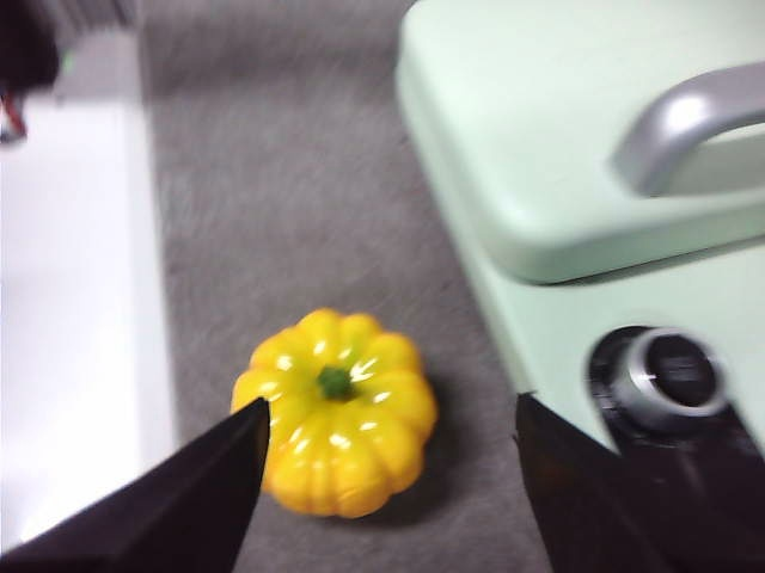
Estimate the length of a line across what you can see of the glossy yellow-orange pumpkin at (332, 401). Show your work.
True size ≈ 7.8 cm
Edge pixels: (301, 321), (375, 509)
Size in the image = √((375 - 301)² + (509 - 321)²) = 202 px
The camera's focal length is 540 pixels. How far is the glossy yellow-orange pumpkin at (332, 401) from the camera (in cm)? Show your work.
Depth = focal length × true size / size in the image = 540 × 7.8 / 202 = 20.9 cm
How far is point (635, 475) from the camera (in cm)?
8.6
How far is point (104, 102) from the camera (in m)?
0.355
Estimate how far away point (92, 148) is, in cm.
33.4
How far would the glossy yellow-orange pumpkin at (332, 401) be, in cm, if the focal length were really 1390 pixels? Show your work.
Depth = focal length × true size / size in the image = 1390 × 7.8 / 202 = 53.7 cm
